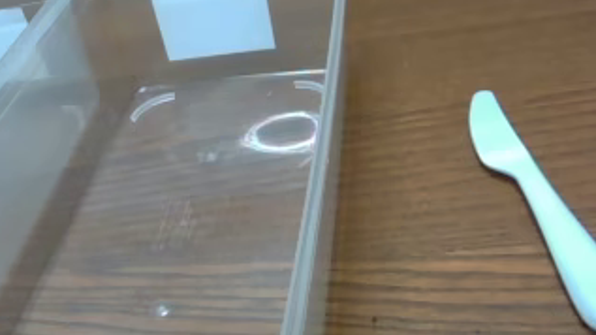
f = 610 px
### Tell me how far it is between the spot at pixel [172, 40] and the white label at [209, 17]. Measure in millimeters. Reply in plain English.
The spot at pixel [172, 40] and the white label at [209, 17] are 34mm apart.

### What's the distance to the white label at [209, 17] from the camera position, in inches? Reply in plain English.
The white label at [209, 17] is at a depth of 16.7in.

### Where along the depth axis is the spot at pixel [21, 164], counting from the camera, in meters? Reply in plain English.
Measured from the camera, the spot at pixel [21, 164] is 0.343m away.

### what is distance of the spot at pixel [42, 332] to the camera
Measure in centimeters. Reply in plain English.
The distance from the camera to the spot at pixel [42, 332] is 30.0cm.

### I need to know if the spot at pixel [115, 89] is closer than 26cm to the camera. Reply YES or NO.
NO

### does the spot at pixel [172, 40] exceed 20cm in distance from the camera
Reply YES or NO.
YES

